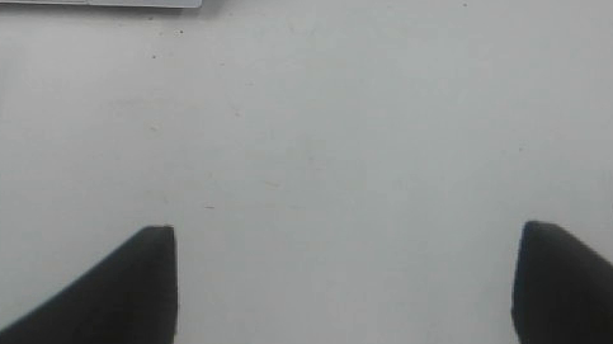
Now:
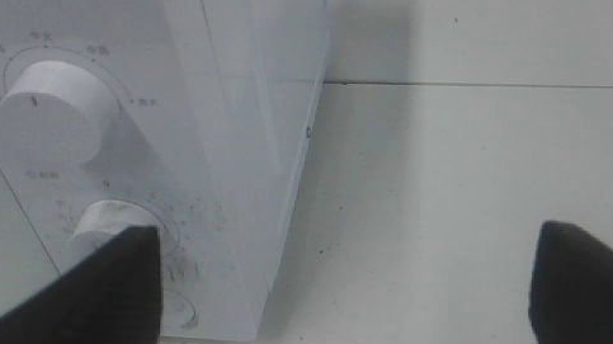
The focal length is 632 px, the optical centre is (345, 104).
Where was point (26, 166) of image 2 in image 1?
out of view
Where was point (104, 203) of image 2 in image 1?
out of view
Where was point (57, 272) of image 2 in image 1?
out of view
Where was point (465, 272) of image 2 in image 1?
out of view
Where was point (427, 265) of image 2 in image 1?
out of view
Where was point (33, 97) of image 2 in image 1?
out of view
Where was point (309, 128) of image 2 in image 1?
out of view
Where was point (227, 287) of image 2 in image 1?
out of view
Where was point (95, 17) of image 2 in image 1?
out of view
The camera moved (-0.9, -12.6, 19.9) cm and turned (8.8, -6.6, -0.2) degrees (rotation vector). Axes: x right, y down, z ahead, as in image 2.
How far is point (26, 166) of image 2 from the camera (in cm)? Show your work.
In image 1: out of view, so can't triangulate
Estimated depth ≈ 27.2 cm
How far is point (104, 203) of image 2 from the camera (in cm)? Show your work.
In image 1: out of view, so can't triangulate
Estimated depth ≈ 27.8 cm
